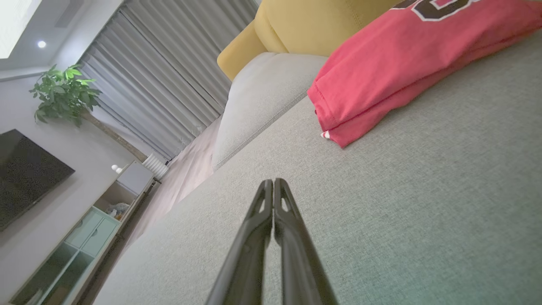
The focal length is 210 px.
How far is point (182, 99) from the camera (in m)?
3.41
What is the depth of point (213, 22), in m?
2.95
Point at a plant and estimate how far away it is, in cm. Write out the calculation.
Pixel: (64, 90)
Edges: (41, 121), (81, 78)
Size in the image = √((81 - 41)² + (121 - 78)²) = 59 px
Actual size ≈ 69.4 cm
Depth = focal length · actual size / size in the image = 210 · 69.4 / 59 = 247.0 cm
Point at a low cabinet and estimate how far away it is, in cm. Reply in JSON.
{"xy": [85, 237], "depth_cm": 176.6}
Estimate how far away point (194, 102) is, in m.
3.45
